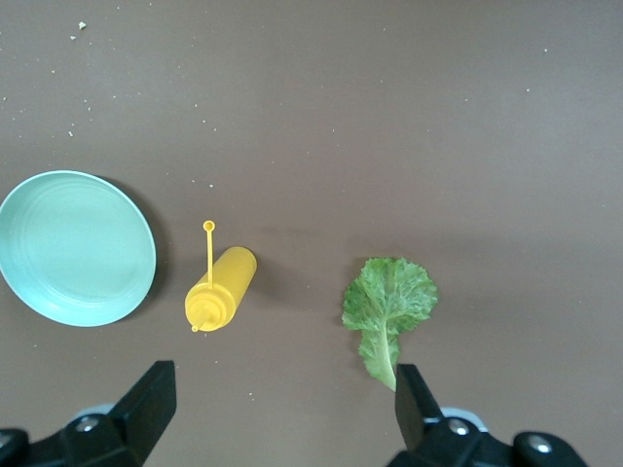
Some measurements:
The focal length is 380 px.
Q: I need the actual distance from point (167, 287) to point (253, 209), not the on-screen one.
A: Looks like 15.7 centimeters.
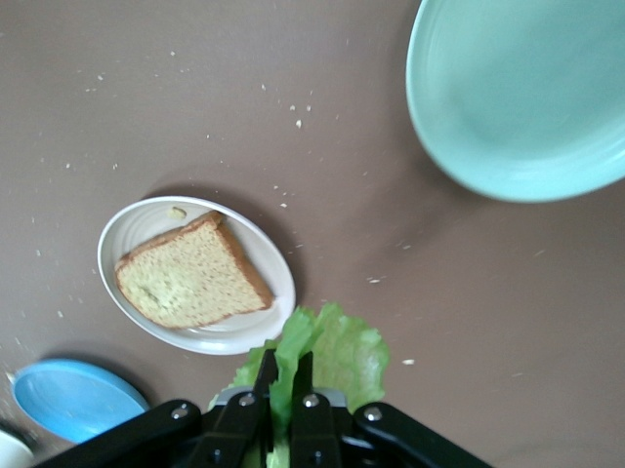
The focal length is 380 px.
Q: I need the actual distance from point (584, 207) to point (71, 136), not the on-screen one.
A: Looks like 44.7 centimeters.
